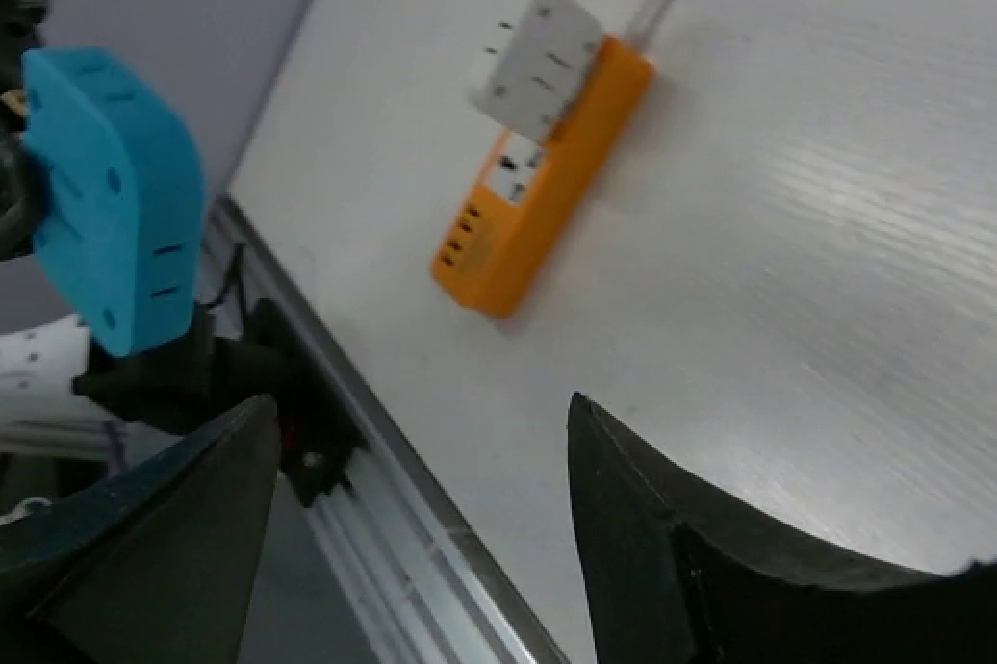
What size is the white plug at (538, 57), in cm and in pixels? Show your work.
Physical span ≈ 6.3 cm
Edges: (500, 121), (573, 1)
Apparent span = √((573 − 500)² + (121 − 1)²) = 140 px
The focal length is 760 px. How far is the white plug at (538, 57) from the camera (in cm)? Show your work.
Distance from the camera = focal length × physical span ÷ apparent span = 760 × 6.3 ÷ 140 = 34.2 cm
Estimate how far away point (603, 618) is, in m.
0.109
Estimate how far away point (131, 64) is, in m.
0.696
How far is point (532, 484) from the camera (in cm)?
38.7
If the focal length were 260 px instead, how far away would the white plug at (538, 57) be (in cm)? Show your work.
Distance from the camera = focal length × physical span ÷ apparent span = 260 × 6.3 ÷ 140 = 11.7 cm
